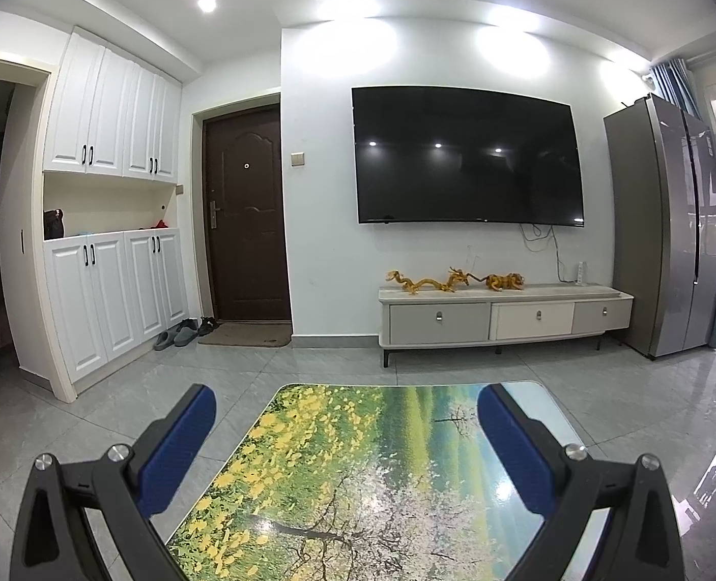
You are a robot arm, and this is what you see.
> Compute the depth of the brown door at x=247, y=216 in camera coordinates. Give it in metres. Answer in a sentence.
In camera coordinates, the brown door at x=247, y=216 has a depth of 2.61 metres.
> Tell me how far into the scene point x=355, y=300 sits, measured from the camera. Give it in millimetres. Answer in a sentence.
The camera sees point x=355, y=300 at a depth of 2028 millimetres.
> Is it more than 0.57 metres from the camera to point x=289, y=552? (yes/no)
no
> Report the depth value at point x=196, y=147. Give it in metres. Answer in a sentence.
The distance from the camera to point x=196, y=147 is 2.38 metres.
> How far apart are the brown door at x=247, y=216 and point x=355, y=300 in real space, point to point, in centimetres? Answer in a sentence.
The brown door at x=247, y=216 and point x=355, y=300 sit about 135 centimetres from each other.
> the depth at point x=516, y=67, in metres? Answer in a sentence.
The distance between the lens and point x=516, y=67 is 1.61 metres.
